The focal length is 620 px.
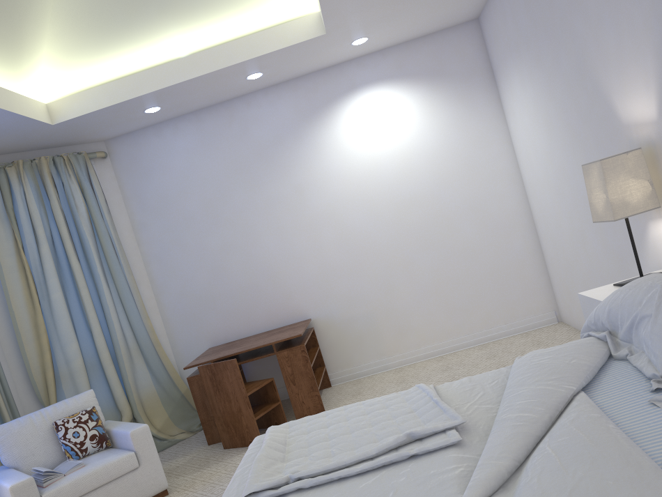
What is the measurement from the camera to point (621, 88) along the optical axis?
2.87 metres

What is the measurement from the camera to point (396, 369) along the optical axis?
5.03m

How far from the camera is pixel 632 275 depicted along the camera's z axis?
3.32 m

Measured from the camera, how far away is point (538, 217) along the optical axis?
4.83 m

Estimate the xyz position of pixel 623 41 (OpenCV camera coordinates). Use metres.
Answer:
(1.27, -0.89, 2.74)

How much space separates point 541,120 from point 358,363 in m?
2.35

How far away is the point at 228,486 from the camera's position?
2.00 meters

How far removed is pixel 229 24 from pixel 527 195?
260 centimetres

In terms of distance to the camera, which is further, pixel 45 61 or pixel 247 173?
pixel 247 173

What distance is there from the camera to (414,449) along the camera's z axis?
68.0 inches

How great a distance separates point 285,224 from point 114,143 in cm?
157

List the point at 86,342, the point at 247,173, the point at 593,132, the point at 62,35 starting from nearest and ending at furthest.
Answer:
the point at 593,132 → the point at 62,35 → the point at 86,342 → the point at 247,173

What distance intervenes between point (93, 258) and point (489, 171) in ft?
10.5

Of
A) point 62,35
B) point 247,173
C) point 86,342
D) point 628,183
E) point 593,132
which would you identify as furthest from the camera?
point 247,173

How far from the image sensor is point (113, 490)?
3421 mm

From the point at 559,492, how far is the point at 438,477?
369mm

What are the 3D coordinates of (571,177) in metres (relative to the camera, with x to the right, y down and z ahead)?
(1.48, -0.44, 3.84)

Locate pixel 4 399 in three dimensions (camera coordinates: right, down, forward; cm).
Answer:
(-220, 102, 411)

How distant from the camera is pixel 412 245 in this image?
505cm

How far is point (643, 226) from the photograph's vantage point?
3027mm

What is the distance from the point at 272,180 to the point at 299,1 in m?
1.41

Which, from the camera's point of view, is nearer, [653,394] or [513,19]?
[653,394]

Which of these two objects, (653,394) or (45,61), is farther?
(45,61)
